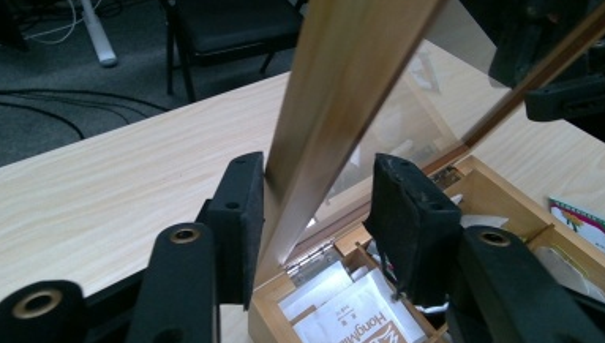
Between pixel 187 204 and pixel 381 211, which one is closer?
pixel 381 211

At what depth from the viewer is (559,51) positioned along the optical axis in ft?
0.651

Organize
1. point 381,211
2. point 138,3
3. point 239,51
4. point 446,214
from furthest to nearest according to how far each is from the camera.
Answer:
point 138,3, point 239,51, point 381,211, point 446,214

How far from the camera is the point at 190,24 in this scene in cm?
95.1

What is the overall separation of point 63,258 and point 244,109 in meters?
0.245

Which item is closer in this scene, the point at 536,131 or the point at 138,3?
the point at 536,131

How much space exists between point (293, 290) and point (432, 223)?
0.500ft

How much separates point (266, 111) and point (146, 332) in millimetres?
395

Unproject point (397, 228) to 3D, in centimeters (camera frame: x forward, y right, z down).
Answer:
(8.5, 2.3, 1.4)

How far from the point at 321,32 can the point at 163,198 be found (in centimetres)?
30.2

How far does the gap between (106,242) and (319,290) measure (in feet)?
0.642

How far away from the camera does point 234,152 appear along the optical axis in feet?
1.238

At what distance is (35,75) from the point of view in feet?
4.513

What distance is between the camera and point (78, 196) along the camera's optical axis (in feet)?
1.043

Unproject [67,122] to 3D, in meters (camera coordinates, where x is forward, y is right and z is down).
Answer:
(1.223, -0.868, -0.181)

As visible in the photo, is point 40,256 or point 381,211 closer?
point 381,211

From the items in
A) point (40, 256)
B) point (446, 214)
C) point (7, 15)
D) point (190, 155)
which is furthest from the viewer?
point (7, 15)

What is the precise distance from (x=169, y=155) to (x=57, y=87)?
1.334 meters

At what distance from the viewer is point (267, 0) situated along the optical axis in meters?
1.093

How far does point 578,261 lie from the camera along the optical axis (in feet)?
0.838

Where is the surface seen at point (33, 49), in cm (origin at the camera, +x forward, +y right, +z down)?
(148.4, -121.3, -55.0)

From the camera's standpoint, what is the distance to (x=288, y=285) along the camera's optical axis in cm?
21.0

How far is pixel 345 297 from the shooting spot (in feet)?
0.707
